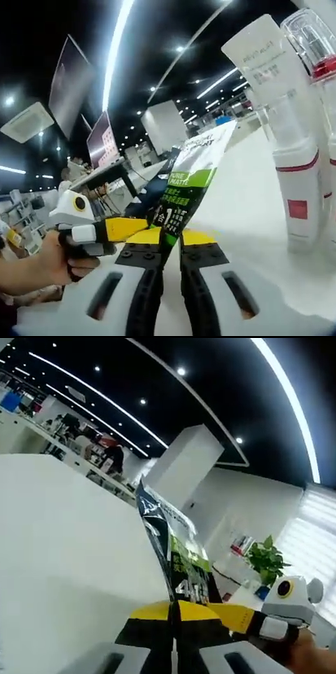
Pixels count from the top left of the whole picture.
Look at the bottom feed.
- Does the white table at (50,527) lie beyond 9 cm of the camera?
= yes
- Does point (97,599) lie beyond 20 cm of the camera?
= no
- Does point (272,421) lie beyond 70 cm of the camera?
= yes
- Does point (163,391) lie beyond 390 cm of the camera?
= no
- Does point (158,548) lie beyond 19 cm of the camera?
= no
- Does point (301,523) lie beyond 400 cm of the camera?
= no
